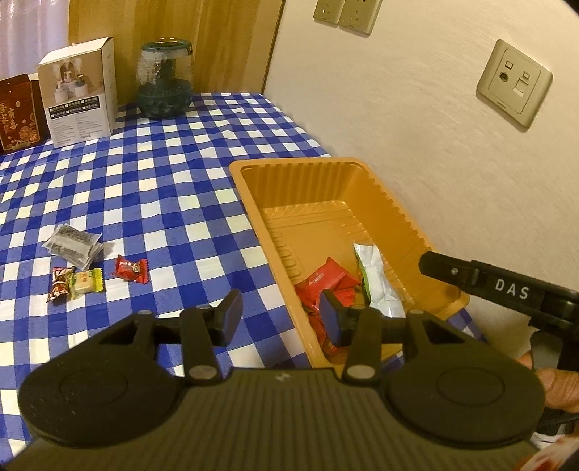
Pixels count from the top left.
The front-to-back separation from point (432, 141) back to the green-lidded jar near (164, 82) is 10.9cm.
The 3D distance between the green-lidded jar near (164, 82) and point (125, 155) comes to 17.1cm.
The straight-line distance between the white carton near (77, 91) and the pale yellow-green sweet near (87, 281) is 35.8cm.
The pale yellow-green sweet near (87, 281) lies at roughly 23.6cm from the camera.
From the viewpoint of this photo, the red candy near (132, 269) is 25.8cm away.
In camera coordinates, the checked tablecloth near (163, 181) has a depth of 38.2cm.
The depth of point (125, 155) is 40.7cm.
Along the camera's viewing axis, the white carton near (77, 91) is 33.6cm out.
